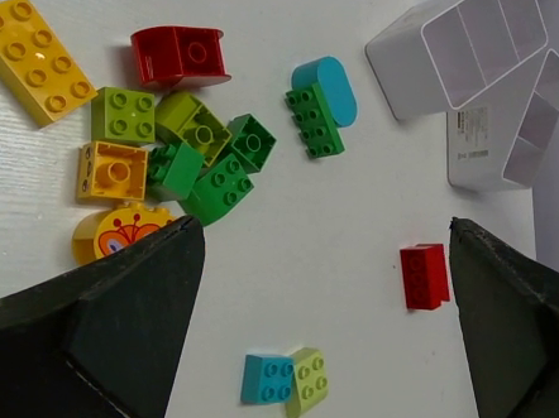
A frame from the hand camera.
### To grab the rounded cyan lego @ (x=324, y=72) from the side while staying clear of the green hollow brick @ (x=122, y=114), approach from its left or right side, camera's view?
right

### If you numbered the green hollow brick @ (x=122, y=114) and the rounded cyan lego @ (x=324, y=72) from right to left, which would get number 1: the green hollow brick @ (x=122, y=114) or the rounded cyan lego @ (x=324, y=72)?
the rounded cyan lego

